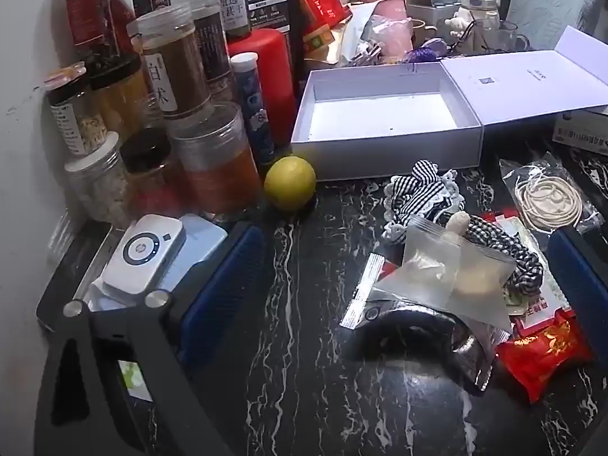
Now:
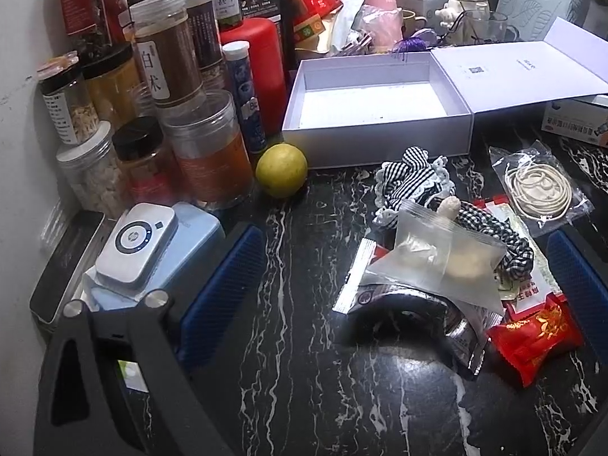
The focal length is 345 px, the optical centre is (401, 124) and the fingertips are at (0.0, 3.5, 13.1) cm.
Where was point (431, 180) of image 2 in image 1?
[440, 195]
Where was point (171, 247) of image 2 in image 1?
[179, 259]
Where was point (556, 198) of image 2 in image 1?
[566, 211]
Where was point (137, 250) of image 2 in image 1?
[144, 262]
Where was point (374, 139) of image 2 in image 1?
[383, 152]
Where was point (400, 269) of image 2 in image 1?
[408, 286]
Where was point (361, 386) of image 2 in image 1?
[367, 400]
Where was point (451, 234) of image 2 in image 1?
[460, 249]
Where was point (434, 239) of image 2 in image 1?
[443, 256]
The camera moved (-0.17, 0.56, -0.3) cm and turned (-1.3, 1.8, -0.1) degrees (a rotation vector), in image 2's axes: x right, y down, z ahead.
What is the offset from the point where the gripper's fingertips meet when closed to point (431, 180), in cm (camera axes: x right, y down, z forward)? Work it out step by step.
In image 1: (440, 195)
Lens distortion: small
Corrected for the turn = (440, 195) rotated by (1.3, -1.8, 0.1) degrees = (429, 187)
Disparity in y = 187 - 180 = 7 px, too small to triangulate
Depth ≈ 29.9 cm
Right of the camera = (x - centre x) × depth / focal length = (431 - 401) × 29.9 / 345 = 2.6 cm
Down from the camera = (y - centre y) × depth / focal length = (180 - 124) × 29.9 / 345 = 4.9 cm
From the fingertips = (right, down, depth) - fingertips = (2.6, 4.9, 29.9) - (0.0, 3.5, 13.1) = (2.6, 1.4, 16.8) cm
If I closed now, would that point be between the fingertips? no
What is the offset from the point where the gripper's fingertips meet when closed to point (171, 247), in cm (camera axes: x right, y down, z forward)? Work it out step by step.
In image 1: (179, 259)
Lens distortion: too large to triangulate
Depth ≈ 25.1 cm
Right of the camera ≈ -21.2 cm
Down from the camera ≈ 11.3 cm
From the fingertips = (right, down, depth) - fingertips = (-21.2, 11.3, 25.1) - (0.0, 3.5, 13.1) = (-21.2, 7.8, 12.0) cm
If I closed now, would that point be between the fingertips? no
